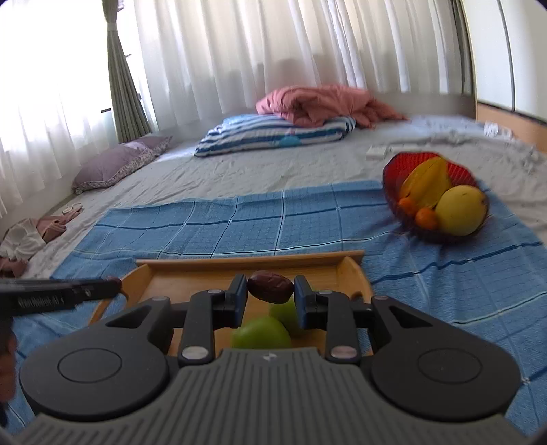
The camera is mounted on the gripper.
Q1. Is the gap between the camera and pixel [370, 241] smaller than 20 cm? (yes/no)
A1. no

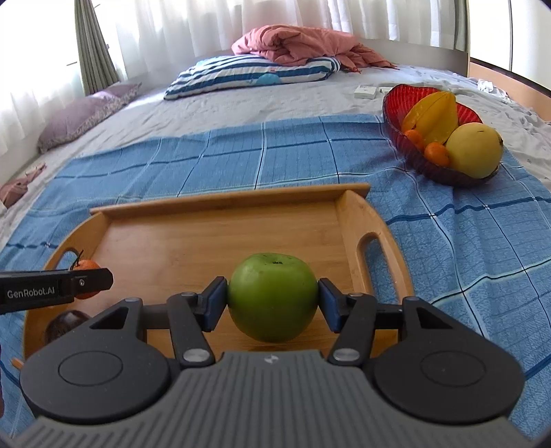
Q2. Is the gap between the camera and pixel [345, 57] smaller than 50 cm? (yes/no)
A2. no

